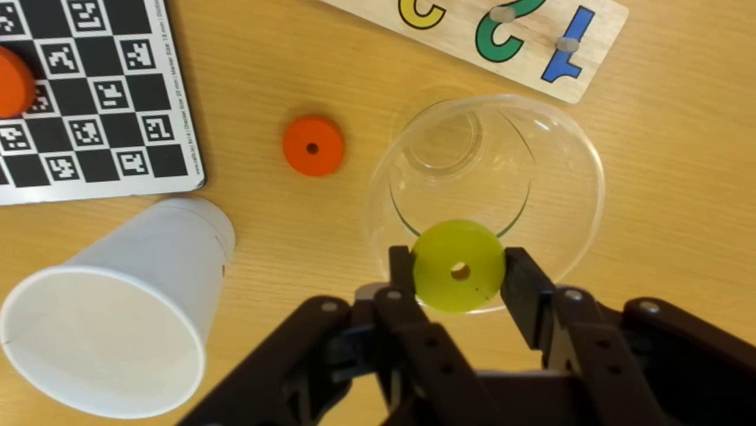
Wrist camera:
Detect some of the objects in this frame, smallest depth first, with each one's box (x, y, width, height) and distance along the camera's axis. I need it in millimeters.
- white cup: [0, 198, 235, 221]; 207 mm
- wooden number puzzle: [321, 0, 308, 103]; 237 mm
- black and white checkerboard: [0, 0, 204, 205]; 244 mm
- orange disc: [283, 117, 62, 59]; 262 mm
- clear plastic cup: [363, 95, 242, 186]; 279 mm

